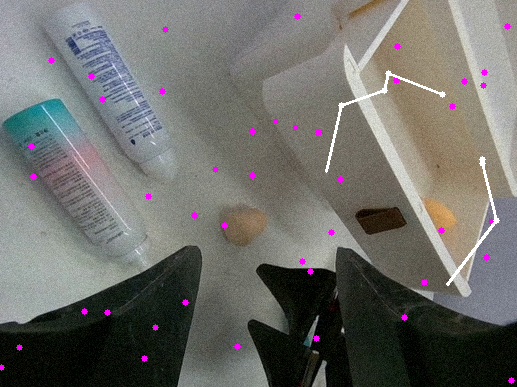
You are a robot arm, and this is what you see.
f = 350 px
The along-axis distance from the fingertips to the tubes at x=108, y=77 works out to 0.186m.
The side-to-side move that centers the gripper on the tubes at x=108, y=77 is 0.137m left.
